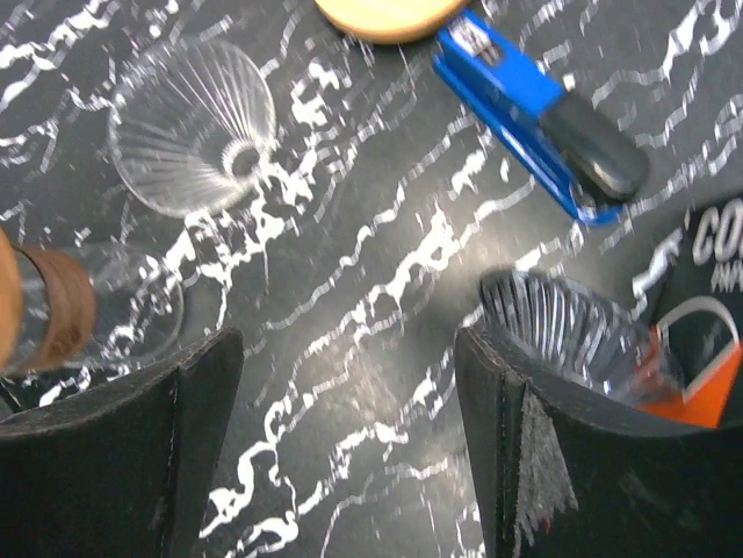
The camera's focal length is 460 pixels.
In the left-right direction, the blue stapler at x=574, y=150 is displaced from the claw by one hundred fourteen millimetres right.
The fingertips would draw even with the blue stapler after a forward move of one hundred seventeen millimetres.
